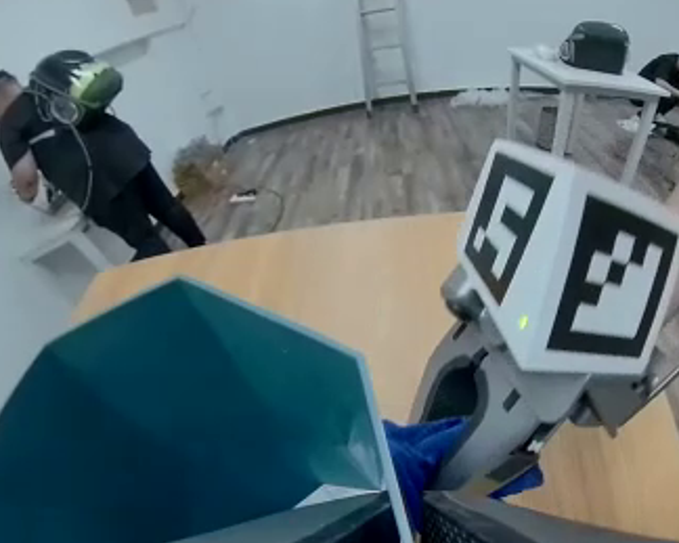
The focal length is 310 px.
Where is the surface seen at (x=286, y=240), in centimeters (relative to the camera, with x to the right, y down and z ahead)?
(-11.0, -6.6, 67.6)

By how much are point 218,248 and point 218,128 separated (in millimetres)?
3613

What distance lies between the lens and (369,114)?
11.478 feet

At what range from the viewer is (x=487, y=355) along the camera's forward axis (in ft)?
0.503

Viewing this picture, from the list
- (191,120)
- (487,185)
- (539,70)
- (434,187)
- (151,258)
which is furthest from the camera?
(191,120)

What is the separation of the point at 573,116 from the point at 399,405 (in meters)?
2.816

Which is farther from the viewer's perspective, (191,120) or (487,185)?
(191,120)

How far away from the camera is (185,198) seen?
3.172 metres

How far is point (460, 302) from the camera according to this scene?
0.488 feet

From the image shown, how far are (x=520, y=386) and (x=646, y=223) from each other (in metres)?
0.087

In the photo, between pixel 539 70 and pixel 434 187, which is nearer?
pixel 539 70

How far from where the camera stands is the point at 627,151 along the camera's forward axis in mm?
2079

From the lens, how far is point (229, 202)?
2791 millimetres

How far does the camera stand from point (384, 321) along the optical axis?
0.467m

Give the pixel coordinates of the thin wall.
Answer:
(158,435)

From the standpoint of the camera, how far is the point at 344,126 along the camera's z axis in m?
3.415

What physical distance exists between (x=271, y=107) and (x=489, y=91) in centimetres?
254.2

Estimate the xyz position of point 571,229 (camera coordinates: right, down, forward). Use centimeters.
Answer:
(6.8, -1.6, 8.1)
